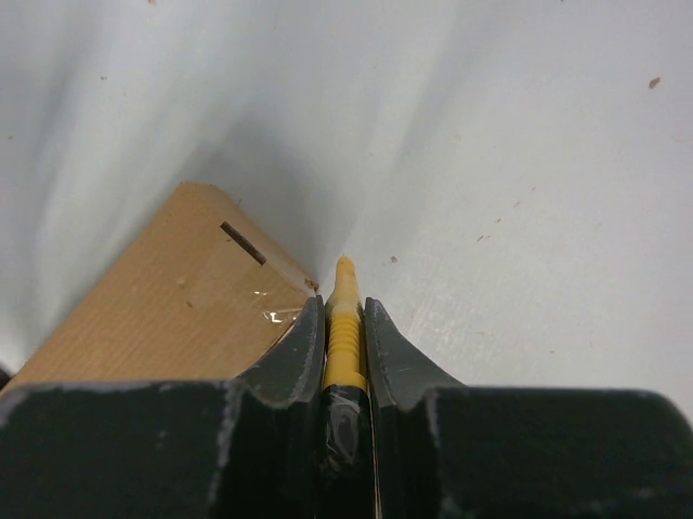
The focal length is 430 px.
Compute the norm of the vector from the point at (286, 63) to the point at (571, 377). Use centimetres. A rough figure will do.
27 cm

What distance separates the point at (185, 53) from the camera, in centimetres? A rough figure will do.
It's 27 cm away.

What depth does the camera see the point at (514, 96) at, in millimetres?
The point at (514, 96) sits about 264 mm away.

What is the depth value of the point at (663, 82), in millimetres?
Maybe 263 mm.

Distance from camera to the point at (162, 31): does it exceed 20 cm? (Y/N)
Y

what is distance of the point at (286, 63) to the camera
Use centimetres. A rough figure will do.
I'd say 27 cm.

